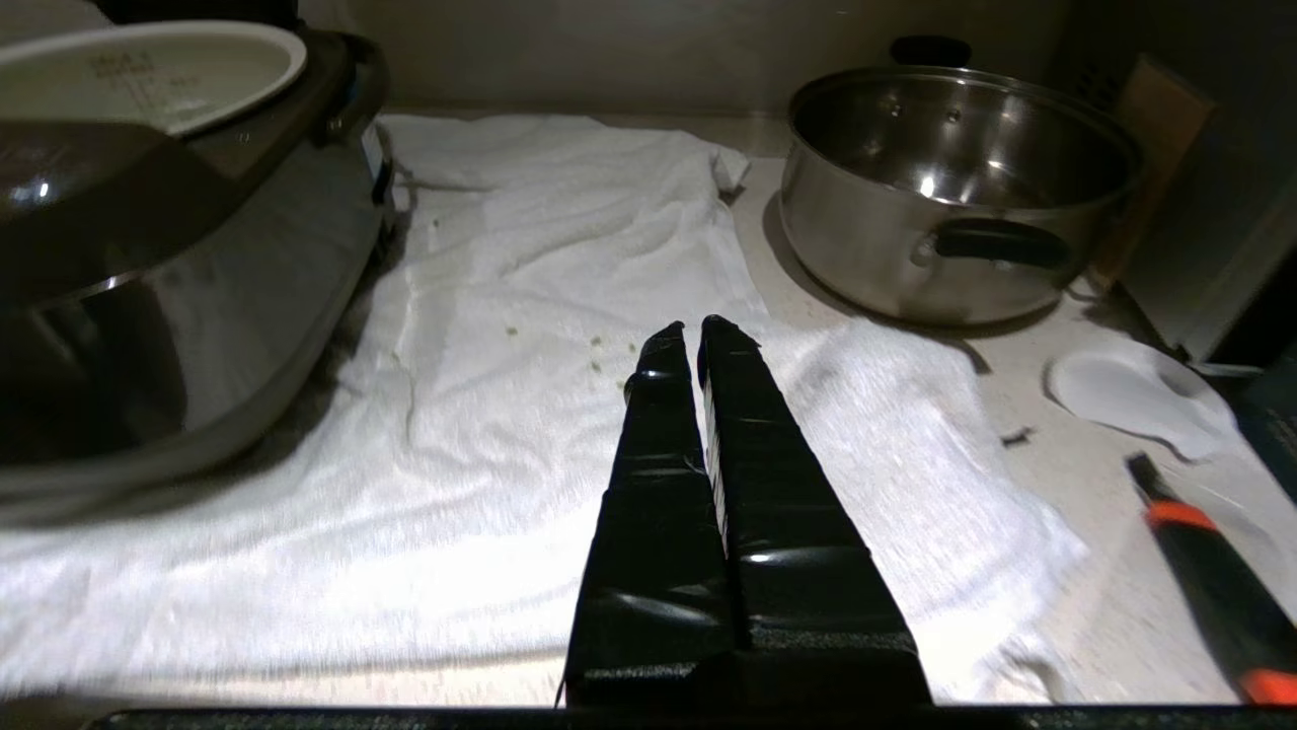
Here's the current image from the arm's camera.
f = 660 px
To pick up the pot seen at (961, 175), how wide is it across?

Approx. 22.7 cm

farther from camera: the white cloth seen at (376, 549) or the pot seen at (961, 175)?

The pot

